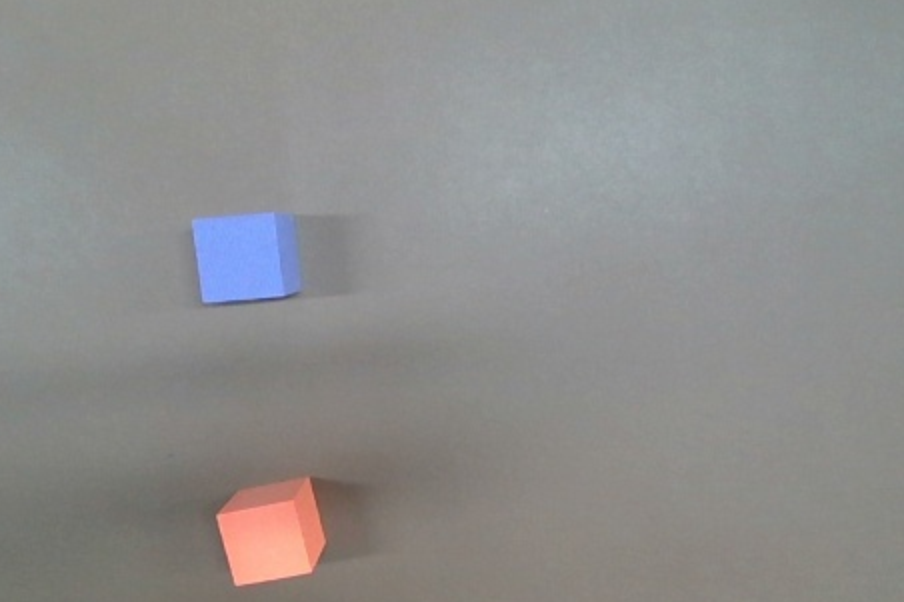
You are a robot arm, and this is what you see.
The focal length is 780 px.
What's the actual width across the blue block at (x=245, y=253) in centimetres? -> roughly 7 centimeters
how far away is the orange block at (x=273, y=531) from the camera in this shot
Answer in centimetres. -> roughly 59 centimeters
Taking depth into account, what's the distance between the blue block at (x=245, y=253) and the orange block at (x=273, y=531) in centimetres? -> roughly 21 centimeters
